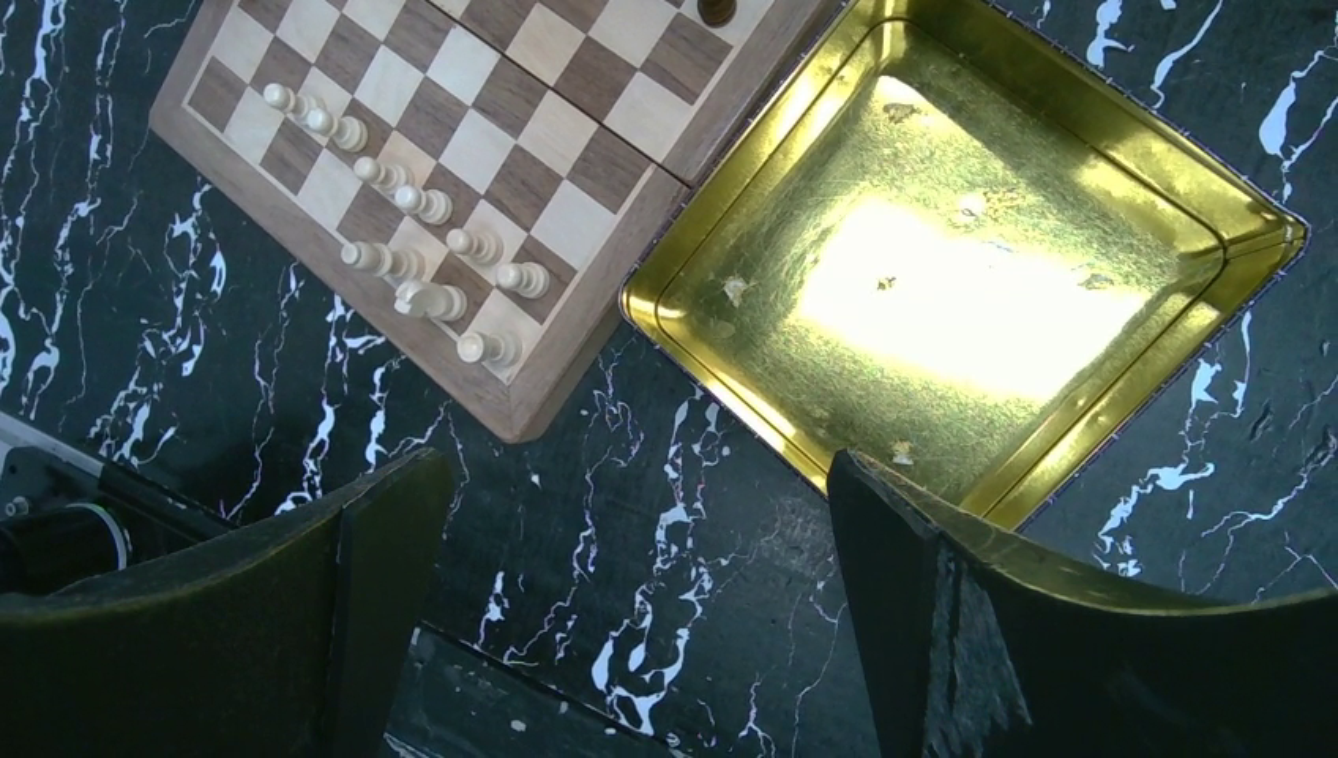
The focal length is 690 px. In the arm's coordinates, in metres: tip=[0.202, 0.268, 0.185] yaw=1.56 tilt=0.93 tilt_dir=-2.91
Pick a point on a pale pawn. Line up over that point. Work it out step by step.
Pale pawn: at (523, 277)
Going straight down, the gripper lands at: (761, 430)
Offset right in the picture ≈ -0.095 m
Offset up in the picture ≈ 0.067 m
Picture right, in the arm's axes = (cos(yaw), sin(yaw)) = (cos(1.56), sin(1.56)) = (0.011, 1.000)
Picture up, in the arm's axes = (-sin(yaw), cos(yaw)) = (-1.000, 0.011)
Move = offset right × picture right + offset up × picture up = -0.095 × (0.011, 1.000) + 0.067 × (-1.000, 0.011) = (-0.068, -0.094) m
Target = tip + move = (0.202, 0.268) + (-0.068, -0.094) = (0.134, 0.174) m
Distance to move = √((-0.068)² + (-0.094)²) = 0.116 m
Lined up already (within 0.02 m)? 0.116 ≥ 0.02, so no
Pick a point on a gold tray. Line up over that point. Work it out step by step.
Gold tray: at (960, 253)
Going straight down, the gripper lands at: (761, 430)
Offset right in the picture ≈ 0.083 m
Offset up in the picture ≈ 0.073 m
Picture right, in the arm's axes = (cos(yaw), sin(yaw)) = (cos(1.56), sin(1.56)) = (0.011, 1.000)
Picture up, in the arm's axes = (-sin(yaw), cos(yaw)) = (-1.000, 0.011)
Move = offset right × picture right + offset up × picture up = 0.083 × (0.011, 1.000) + 0.073 × (-1.000, 0.011) = (-0.072, 0.084) m
Target = tip + move = (0.202, 0.268) + (-0.072, 0.084) = (0.130, 0.352) m
Distance to move = √((-0.072)² + 0.084²) = 0.111 m
Lined up already (within 0.02 m)? 0.111 ≥ 0.02, so no
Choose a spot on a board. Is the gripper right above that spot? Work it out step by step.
Board: at (549, 174)
Going straight down, the gripper lands at: (761, 430)
Offset right in the picture ≈ -0.091 m
Offset up in the picture ≈ 0.117 m
Picture right, in the arm's axes = (cos(yaw), sin(yaw)) = (cos(1.56), sin(1.56)) = (0.011, 1.000)
Picture up, in the arm's axes = (-sin(yaw), cos(yaw)) = (-1.000, 0.011)
Move = offset right × picture right + offset up × picture up = -0.091 × (0.011, 1.000) + 0.117 × (-1.000, 0.011) = (-0.118, -0.090) m
Target = tip + move = (0.202, 0.268) + (-0.118, -0.090) = (0.084, 0.178) m
Distance to move = √((-0.118)² + (-0.090)²) = 0.148 m
Lined up (within 0.02 m)? 0.148 ≥ 0.02, so no
